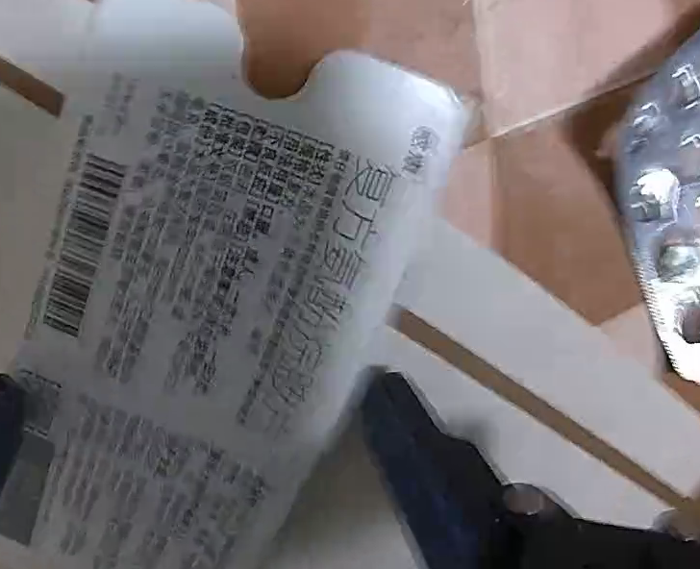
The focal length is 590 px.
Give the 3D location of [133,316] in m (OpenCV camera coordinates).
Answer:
(-0.032, 0.005, 0.083)

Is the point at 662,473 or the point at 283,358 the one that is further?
the point at 662,473

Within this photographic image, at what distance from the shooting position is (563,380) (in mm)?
99

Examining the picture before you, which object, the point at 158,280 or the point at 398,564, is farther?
the point at 398,564

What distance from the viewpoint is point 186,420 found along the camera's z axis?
0.09m

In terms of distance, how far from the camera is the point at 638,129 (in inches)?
3.46

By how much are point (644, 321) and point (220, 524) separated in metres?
0.08

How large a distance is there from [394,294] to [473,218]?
0.057 ft

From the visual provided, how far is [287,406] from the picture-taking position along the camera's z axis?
8.8 cm

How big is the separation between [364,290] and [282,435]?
0.085ft

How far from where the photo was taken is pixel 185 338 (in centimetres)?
8.4

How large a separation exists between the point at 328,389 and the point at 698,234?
0.229 ft

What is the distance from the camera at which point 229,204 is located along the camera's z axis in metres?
0.08

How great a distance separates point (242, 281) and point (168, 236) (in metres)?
0.01

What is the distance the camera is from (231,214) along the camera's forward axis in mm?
82

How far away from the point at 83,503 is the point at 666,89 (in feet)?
0.39

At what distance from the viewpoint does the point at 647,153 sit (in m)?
0.09

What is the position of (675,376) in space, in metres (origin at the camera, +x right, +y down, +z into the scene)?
(0.065, 0.019, 0.102)

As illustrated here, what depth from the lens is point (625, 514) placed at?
0.356ft

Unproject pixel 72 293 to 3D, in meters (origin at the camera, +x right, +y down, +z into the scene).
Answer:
(-0.042, 0.002, 0.083)
